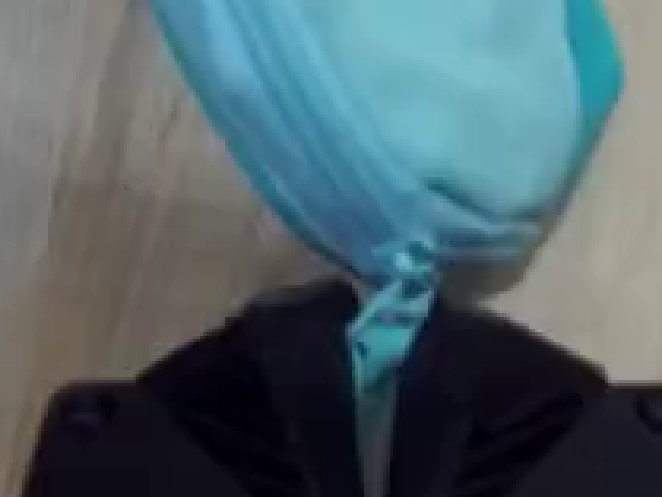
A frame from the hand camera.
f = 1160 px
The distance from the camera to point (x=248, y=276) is 248 millimeters.
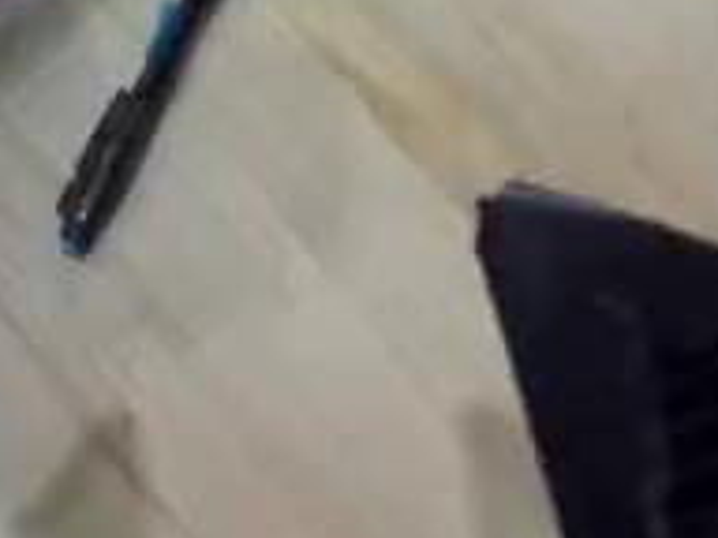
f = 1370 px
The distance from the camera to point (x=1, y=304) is 429 millimeters.
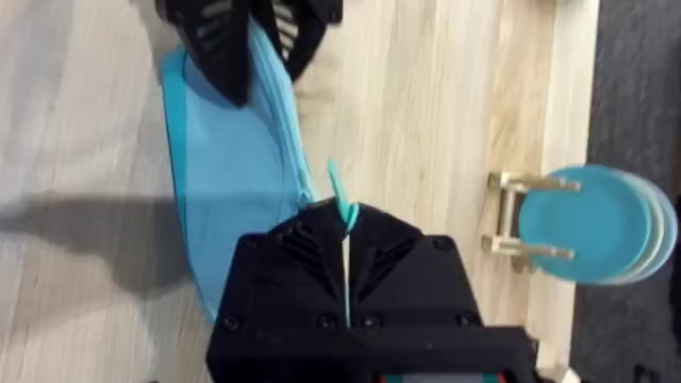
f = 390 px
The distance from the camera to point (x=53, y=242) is 231 millimeters.
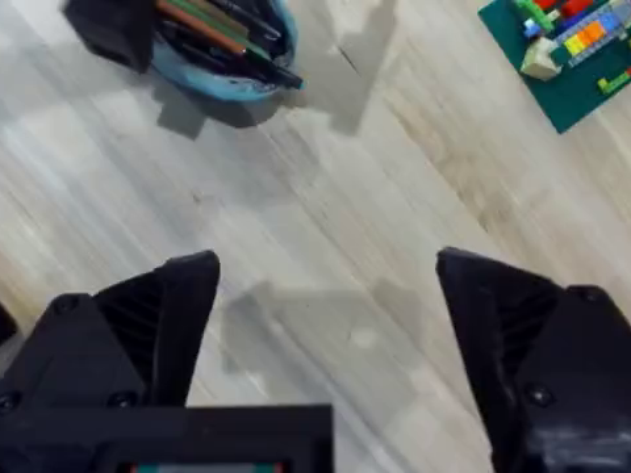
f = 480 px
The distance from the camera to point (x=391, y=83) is 498 millimeters.
